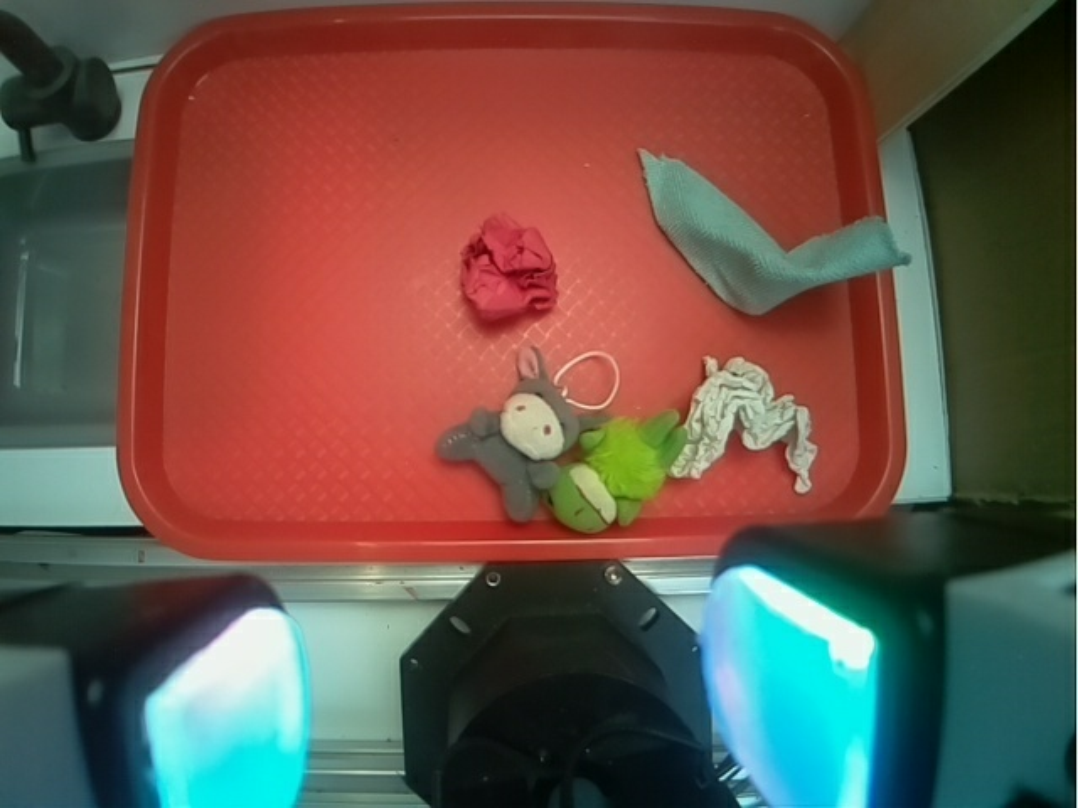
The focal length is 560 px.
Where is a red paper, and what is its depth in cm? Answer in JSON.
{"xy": [511, 268], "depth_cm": 26.1}
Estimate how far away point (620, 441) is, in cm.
26.4
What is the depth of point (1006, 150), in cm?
25.4
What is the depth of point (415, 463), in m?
0.29
